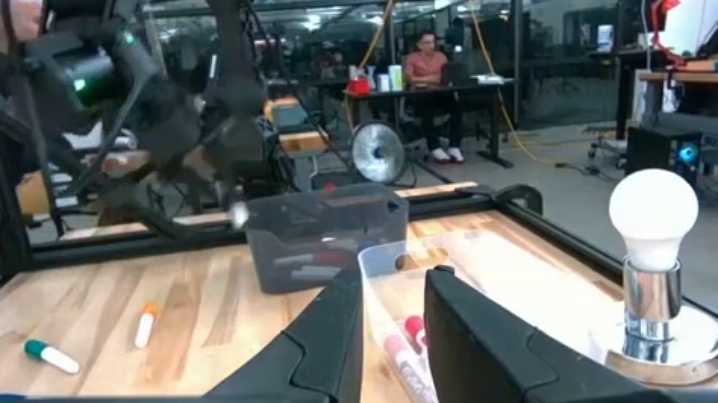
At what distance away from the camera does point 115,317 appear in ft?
1.784

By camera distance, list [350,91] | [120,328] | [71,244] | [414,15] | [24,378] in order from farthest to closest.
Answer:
[414,15], [350,91], [71,244], [120,328], [24,378]

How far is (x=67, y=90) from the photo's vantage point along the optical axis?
38.5 centimetres

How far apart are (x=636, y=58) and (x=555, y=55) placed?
727 mm

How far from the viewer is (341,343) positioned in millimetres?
70

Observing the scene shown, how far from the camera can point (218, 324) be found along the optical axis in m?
0.512

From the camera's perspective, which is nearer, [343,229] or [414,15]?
[343,229]

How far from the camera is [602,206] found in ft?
10.085

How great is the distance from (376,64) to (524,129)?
58.85 inches

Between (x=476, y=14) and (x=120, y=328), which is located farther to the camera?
(x=476, y=14)

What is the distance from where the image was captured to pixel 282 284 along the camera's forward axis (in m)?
0.563

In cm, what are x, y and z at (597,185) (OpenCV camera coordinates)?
(170.0, -11.3, 351.4)

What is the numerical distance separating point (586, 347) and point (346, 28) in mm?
3808

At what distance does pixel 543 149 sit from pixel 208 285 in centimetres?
449.2

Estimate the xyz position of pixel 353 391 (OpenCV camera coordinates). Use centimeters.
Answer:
(-0.1, 2.9, 7.5)

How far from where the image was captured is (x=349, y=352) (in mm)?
69

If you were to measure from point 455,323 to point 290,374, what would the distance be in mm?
33

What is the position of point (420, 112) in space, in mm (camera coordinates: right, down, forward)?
(483, -700, 3917)

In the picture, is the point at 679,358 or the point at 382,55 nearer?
the point at 679,358

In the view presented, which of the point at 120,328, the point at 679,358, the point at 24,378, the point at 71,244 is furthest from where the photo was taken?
the point at 71,244

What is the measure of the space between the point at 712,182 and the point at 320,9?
310.9 cm

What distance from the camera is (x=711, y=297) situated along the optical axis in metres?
2.137

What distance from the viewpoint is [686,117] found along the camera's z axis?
3.149m
